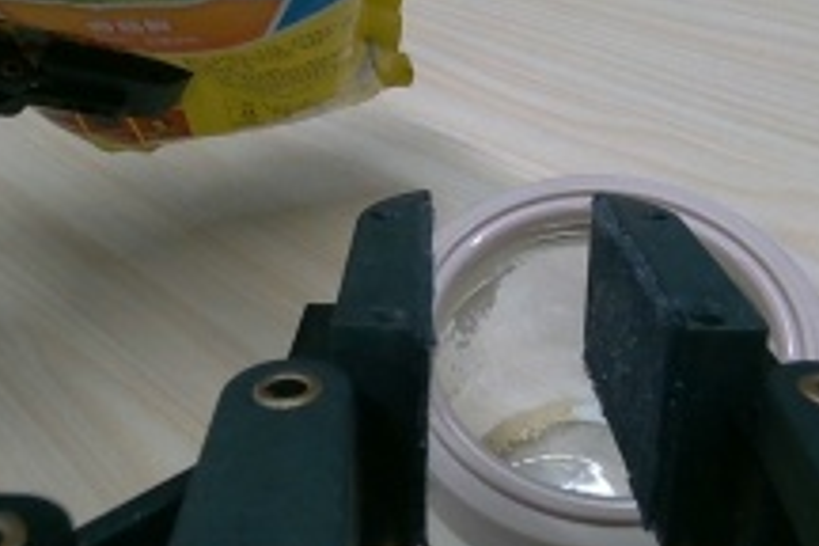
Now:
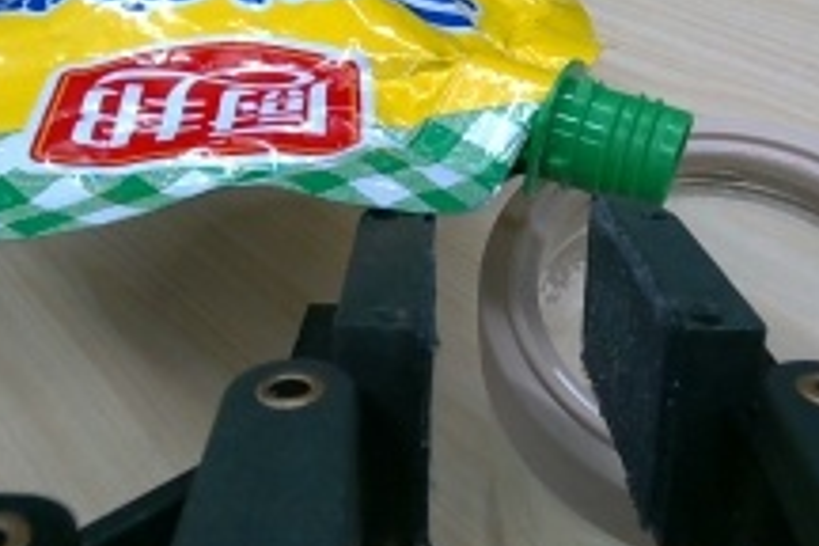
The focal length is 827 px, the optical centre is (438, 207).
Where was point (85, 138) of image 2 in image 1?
moved
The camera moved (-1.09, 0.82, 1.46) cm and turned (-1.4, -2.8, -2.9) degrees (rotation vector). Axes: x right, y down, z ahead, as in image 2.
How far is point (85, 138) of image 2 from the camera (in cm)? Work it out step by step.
Match in image 1: it moved, so can't triangulate
Estimated depth ≈ 10.9 cm
